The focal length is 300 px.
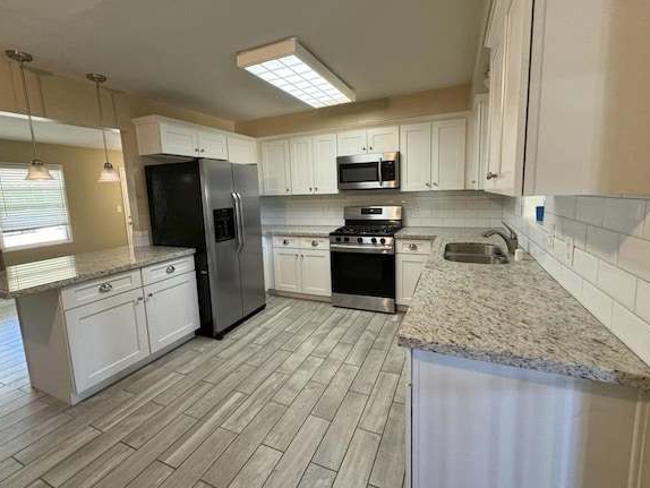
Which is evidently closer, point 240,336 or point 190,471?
point 190,471

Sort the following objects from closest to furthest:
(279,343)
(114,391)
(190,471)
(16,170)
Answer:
(190,471) < (114,391) < (279,343) < (16,170)

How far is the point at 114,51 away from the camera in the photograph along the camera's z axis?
2117mm

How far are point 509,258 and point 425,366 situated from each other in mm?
1408

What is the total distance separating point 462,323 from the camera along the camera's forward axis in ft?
3.55

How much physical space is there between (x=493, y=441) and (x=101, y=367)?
2516mm

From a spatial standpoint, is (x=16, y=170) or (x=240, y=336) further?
(x=16, y=170)

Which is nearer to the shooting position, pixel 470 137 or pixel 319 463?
pixel 319 463

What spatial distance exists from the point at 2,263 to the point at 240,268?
179cm

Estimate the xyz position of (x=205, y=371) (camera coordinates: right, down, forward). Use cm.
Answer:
(-96, 103, 247)

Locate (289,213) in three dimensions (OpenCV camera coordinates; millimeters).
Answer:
(-525, -461, 4422)

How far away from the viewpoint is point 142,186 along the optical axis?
10.2ft

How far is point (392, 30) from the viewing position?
1961 mm

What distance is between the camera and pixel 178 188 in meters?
2.92

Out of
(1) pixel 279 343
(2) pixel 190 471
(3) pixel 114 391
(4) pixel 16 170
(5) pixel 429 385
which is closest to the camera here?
(5) pixel 429 385

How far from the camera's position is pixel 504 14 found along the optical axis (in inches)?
44.6

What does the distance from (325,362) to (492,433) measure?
1.64 meters

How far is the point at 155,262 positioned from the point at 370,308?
2.25 meters

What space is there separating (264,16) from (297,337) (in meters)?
2.58

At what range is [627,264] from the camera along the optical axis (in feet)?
2.86

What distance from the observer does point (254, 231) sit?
353cm

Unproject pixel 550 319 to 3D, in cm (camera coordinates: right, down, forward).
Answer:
(81, 27, 107)

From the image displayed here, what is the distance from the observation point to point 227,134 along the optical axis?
3.60 meters
